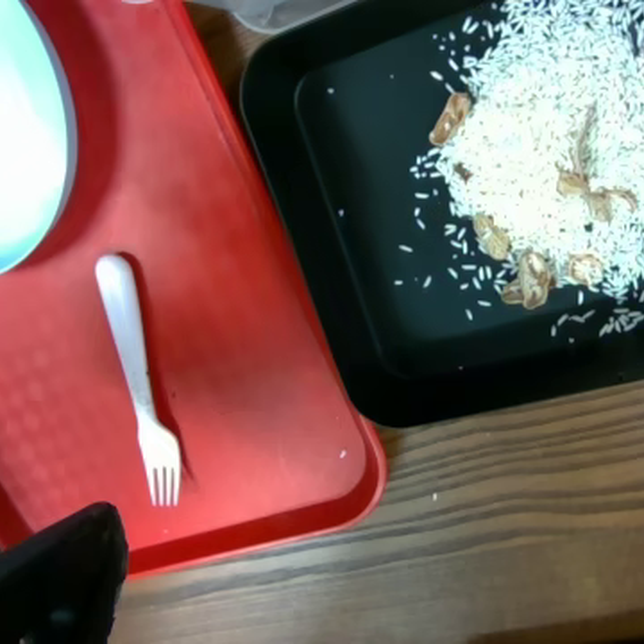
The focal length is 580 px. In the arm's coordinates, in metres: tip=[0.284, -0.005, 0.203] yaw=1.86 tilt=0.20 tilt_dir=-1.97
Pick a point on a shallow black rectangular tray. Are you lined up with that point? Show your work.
Shallow black rectangular tray: pixel (342, 97)
Where the gripper would land: (470, 268)
Offset right in the image ≈ -0.063 m
Offset up in the image ≈ 0.081 m
Image right, in the arm's axes = (cos(yaw), sin(yaw)) = (cos(1.86), sin(1.86)) = (-0.285, 0.958)
Image up, in the arm's axes = (-sin(yaw), cos(yaw)) = (-0.958, -0.285)
Move = offset right · image right + offset up · image up = -0.063 · (-0.285, 0.958) + 0.081 · (-0.958, -0.285) = (-0.060, -0.083) m
New position = tip + move = (0.284, -0.005) + (-0.060, -0.083) = (0.224, -0.088) m
Distance to move = √((-0.060)² + (-0.083)²) = 0.102 m
Lined up (within 0.02 m)? 0.102 ≥ 0.02, so no
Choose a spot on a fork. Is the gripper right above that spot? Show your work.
Fork: pixel (160, 446)
Where the gripper would land: (470, 268)
Offset right in the image ≈ -0.188 m
Offset up in the image ≈ -0.119 m
Image right, in the arm's axes = (cos(yaw), sin(yaw)) = (cos(1.86), sin(1.86)) = (-0.285, 0.958)
Image up, in the arm's axes = (-sin(yaw), cos(yaw)) = (-0.958, -0.285)
Move = offset right · image right + offset up · image up = -0.188 · (-0.285, 0.958) + (-0.119) · (-0.958, -0.285) = (0.168, -0.146) m
New position = tip + move = (0.284, -0.005) + (0.168, -0.146) = (0.452, -0.151) m
Distance to move = √(0.168² + (-0.146)²) = 0.223 m
Lined up (within 0.02 m)? 0.223 ≥ 0.02, so no
